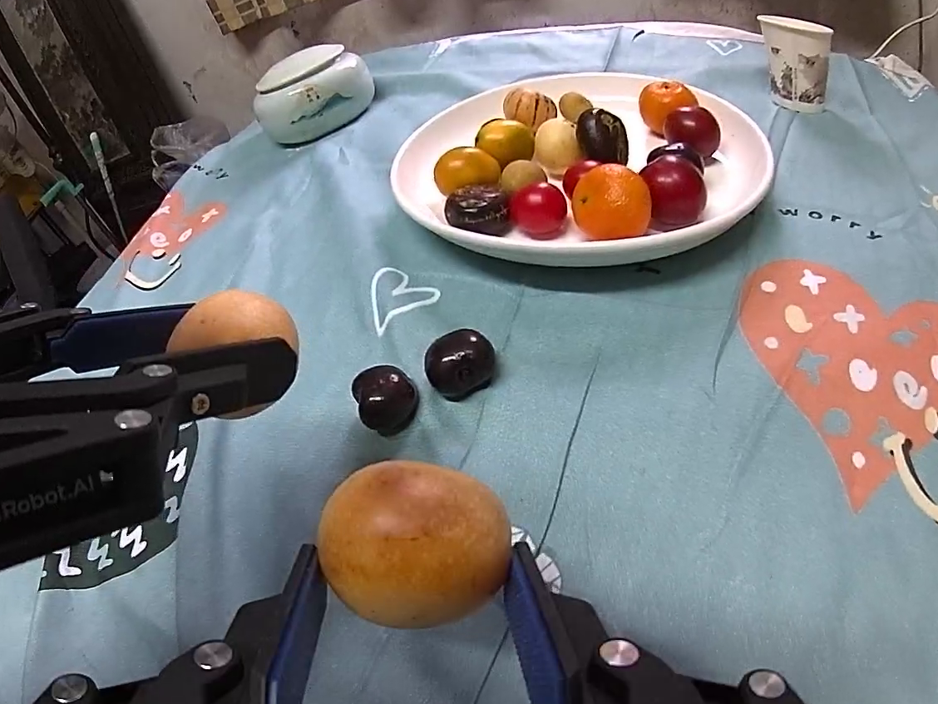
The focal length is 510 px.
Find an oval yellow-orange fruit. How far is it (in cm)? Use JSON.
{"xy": [413, 539], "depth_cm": 9.9}
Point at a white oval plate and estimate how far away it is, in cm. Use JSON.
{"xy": [741, 171], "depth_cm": 24.3}
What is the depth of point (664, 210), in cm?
23.0
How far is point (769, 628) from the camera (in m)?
0.141
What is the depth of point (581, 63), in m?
0.407
